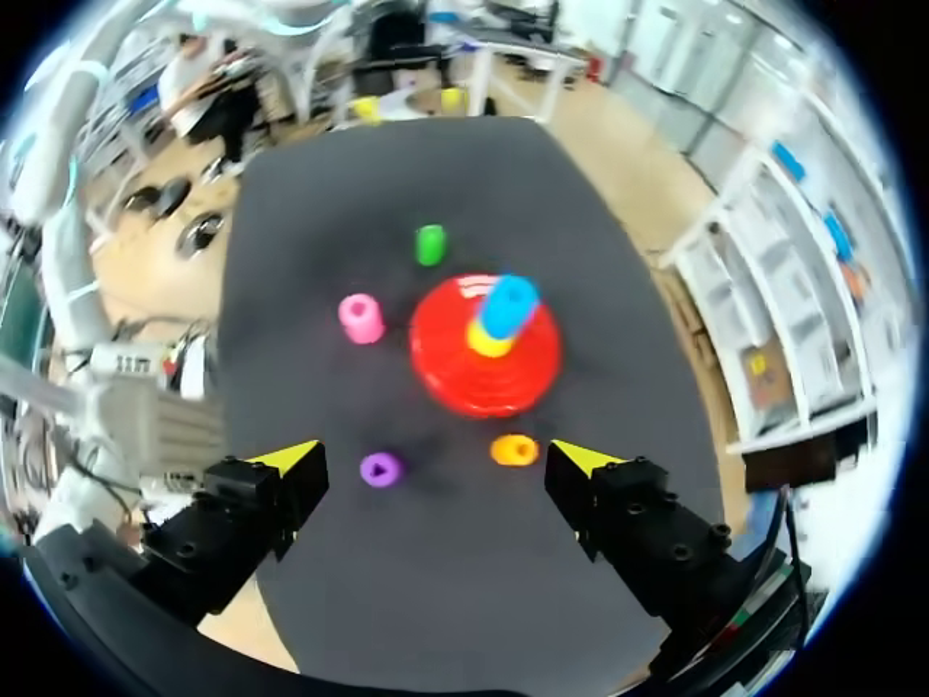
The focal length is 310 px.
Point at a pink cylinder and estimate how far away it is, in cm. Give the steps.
Pixel: (359, 311)
Opposite edges: (342, 324), (380, 314)
Size in the image = √((380 − 342)² + (324 − 314)²) = 39 px
Physical size ≈ 4.1 cm
Depth = focal length × physical size ÷ size in the image = 310 × 4.1 ÷ 39 = 32.6 cm
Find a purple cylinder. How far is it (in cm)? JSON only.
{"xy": [382, 471], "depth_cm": 26.0}
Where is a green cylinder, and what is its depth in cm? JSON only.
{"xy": [430, 235], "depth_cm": 35.4}
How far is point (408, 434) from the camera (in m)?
0.318
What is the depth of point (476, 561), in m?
0.268
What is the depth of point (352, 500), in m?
0.285
